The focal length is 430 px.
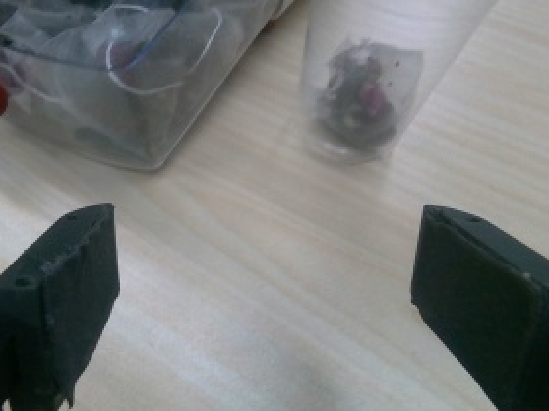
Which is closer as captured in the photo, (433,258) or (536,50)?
(433,258)

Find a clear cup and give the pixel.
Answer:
[388, 52]

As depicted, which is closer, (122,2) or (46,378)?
(46,378)

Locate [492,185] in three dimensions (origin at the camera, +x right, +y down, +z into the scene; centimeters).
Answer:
(9.6, -0.9, 20.2)

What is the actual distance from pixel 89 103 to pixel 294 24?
0.150m

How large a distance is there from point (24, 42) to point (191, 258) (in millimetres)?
93

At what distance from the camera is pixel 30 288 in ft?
0.194

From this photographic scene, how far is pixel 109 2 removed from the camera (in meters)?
0.178

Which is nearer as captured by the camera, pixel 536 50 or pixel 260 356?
pixel 260 356

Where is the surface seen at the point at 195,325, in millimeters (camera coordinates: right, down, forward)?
(-26, 40, 141)

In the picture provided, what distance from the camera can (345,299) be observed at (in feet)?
0.515

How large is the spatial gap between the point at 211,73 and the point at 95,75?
0.059m

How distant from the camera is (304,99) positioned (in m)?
0.183

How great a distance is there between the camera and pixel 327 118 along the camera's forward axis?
0.176 metres

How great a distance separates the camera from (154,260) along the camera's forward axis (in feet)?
0.498

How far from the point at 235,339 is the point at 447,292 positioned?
0.076 meters

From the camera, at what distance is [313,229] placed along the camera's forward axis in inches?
6.75

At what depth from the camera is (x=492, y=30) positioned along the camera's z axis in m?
0.282
